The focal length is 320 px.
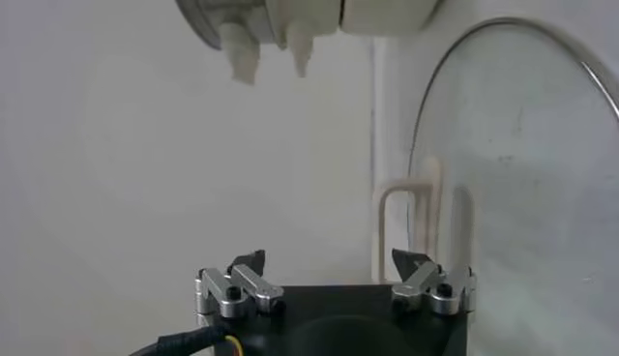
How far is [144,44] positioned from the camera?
63.4 centimetres

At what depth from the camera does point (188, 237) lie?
2.285 feet

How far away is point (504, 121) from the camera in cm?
19.6

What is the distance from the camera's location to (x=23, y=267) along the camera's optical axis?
729 millimetres

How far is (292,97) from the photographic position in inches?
25.26

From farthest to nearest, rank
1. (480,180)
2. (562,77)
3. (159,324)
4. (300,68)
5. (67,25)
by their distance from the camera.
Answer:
(159,324)
(67,25)
(300,68)
(480,180)
(562,77)

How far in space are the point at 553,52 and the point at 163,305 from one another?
0.813m

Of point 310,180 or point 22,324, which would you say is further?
point 22,324

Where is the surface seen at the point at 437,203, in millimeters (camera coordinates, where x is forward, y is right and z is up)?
(301, 119, -21)

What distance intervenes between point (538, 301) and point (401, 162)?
279 millimetres

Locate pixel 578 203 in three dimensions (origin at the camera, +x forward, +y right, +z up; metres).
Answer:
(0.141, 0.120, -0.010)

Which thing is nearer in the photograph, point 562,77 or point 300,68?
point 562,77

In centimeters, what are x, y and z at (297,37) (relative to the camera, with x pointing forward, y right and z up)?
(27.7, -1.3, 12.6)

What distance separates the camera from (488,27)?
0.685 feet

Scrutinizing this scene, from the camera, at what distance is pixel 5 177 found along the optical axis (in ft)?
2.281

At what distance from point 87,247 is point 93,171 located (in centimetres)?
17.6

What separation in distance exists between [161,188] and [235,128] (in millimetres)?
210

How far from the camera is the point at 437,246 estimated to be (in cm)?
30.9

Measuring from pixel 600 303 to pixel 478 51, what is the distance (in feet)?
0.556

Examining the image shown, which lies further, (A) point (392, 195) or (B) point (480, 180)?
(A) point (392, 195)

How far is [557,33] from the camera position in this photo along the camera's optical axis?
0.498 ft

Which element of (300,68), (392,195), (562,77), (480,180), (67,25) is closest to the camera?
(562,77)

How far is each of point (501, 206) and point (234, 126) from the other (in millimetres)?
549
